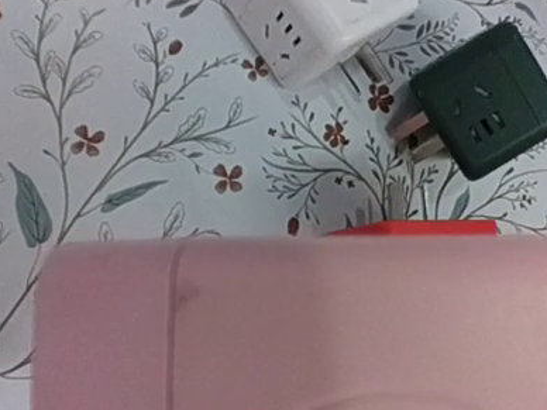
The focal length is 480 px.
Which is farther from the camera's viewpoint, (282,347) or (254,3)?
(254,3)

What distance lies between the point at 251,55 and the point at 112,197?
92 millimetres

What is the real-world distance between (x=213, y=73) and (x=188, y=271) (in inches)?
7.14

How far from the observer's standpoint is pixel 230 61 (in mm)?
216

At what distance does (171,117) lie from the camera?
0.203 m

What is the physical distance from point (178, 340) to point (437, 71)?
18.9cm

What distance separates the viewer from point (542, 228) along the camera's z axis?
0.275 metres

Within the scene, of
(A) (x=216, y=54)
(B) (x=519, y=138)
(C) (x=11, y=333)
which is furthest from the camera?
(A) (x=216, y=54)

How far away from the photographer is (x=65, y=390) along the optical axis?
0.041 metres

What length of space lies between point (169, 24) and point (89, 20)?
37 mm

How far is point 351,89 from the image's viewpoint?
0.237m

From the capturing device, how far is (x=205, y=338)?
0.135 ft

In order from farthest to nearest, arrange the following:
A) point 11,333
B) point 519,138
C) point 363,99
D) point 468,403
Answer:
point 363,99, point 519,138, point 11,333, point 468,403

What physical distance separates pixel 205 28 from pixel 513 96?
0.469 ft

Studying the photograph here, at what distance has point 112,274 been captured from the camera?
4.6 centimetres

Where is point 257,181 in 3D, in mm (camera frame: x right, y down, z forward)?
(-7, -11, 212)

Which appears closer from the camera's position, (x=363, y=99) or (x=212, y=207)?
(x=212, y=207)

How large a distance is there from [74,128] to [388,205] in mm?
151

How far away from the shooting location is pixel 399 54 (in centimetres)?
25.2

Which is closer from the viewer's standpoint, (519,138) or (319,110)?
(519,138)

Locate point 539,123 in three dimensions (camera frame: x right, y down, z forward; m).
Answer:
(0.116, -0.037, 0.188)

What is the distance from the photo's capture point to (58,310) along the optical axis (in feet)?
0.147

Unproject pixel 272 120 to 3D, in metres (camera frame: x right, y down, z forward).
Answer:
(-0.001, -0.039, 0.219)
